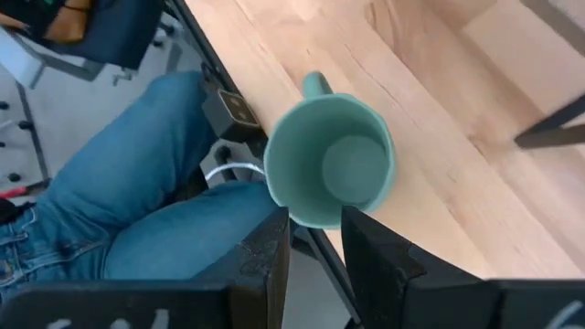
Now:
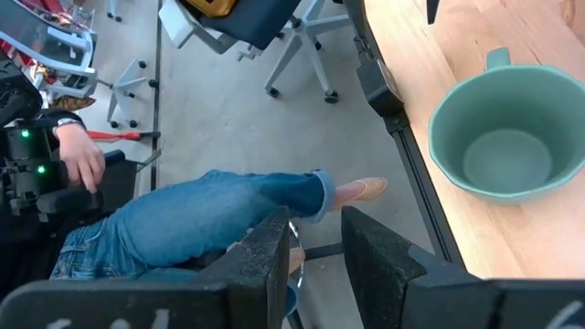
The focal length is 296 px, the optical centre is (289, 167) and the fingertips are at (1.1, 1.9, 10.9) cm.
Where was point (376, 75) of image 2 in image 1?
[220, 108]
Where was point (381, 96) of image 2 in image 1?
[230, 129]
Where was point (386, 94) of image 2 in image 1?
[234, 126]
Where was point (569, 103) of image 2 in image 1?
[371, 120]
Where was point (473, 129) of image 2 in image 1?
[318, 144]
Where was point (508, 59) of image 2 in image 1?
[321, 83]
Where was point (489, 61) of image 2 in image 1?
[305, 87]
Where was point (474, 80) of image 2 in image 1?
[293, 114]
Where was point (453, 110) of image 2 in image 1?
[286, 142]
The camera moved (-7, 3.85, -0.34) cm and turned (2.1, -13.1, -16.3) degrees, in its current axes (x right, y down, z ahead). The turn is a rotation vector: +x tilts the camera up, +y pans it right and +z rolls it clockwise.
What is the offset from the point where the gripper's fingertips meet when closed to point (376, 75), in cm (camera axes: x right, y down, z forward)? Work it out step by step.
Same point in image 1: (220, 108)
Lens distortion: small
Without the rotation = (220, 108) rotated by (-2.1, 13.1, 16.3) degrees = (305, 113)
Parallax in x = 305 - 376 = -71 px
Pixels from centre = 305 - 289 = 16 px
Depth = (focal length * move right - pixels from centre * move ahead) / parallax = (296 * (-7) - 16 * (-0.34)) / (-71) = (-2072 - (-5.44)) / (-71) = -2066.56 / (-71) = 29.1 cm
Right of the camera = (x - centre x) * depth / focal length = (376 - 289) * 29.1 / 296 = 8.6 cm
Down from the camera = (y - centre y) * depth / focal length = (75 - 167) * 29.1 / 296 = -9.0 cm
From the fingertips = (right, down, depth) - fingertips = (8.6, -9.0, 29.1) - (1.1, 1.9, 10.9) = (7.5, -10.9, 18.2) cm
Is that point where the fingertips would close? no
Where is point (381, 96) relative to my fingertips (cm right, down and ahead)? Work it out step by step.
Same point in image 1: (230, 129)
Lens distortion: small
Without the rotation = (230, 129) rotated by (-2.1, 13.1, 16.3) degrees = (309, 135)
Parallax in x = 309 - 381 = -72 px
Pixels from centre = 309 - 289 = 20 px
Depth = (focal length * move right - pixels from centre * move ahead) / parallax = (296 * (-7) - 20 * (-0.34)) / (-72) = (-2072 - (-6.8)) / (-72) = -2065.2 / (-72) = 28.7 cm
Right of the camera = (x - centre x) * depth / focal length = (381 - 289) * 28.7 / 296 = 8.9 cm
Down from the camera = (y - centre y) * depth / focal length = (96 - 167) * 28.7 / 296 = -6.9 cm
From the fingertips = (right, down, depth) - fingertips = (8.9, -6.9, 28.7) - (1.1, 1.9, 10.9) = (7.8, -8.8, 17.8) cm
Is that point where the fingertips would close? no
